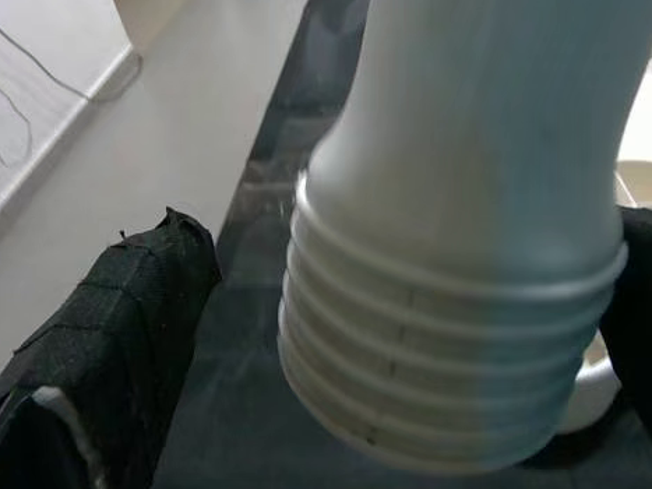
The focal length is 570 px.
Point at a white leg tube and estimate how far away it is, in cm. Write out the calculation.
Pixel: (458, 247)
Endpoints: (348, 102), (611, 167)
Span in the image = √((611 − 348)² + (167 − 102)²) = 271 px
Actual span ≈ 3.7 cm
Distance from the camera = focal length × actual span / span in the image = 570 × 3.7 / 271 = 7.8 cm
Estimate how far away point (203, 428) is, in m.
0.200
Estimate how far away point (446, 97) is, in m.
0.068
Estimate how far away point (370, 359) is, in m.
0.075
